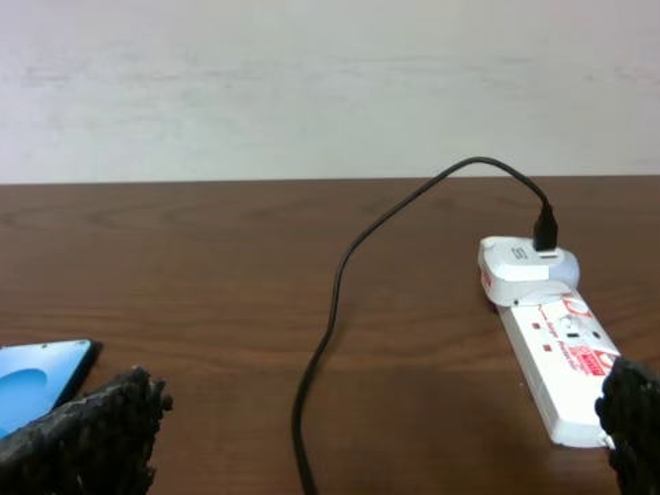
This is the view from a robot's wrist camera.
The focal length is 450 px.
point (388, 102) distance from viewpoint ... 566mm
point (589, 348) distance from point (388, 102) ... 391mm
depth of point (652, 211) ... 493mm
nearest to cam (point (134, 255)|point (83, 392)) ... point (83, 392)
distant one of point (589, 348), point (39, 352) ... point (39, 352)
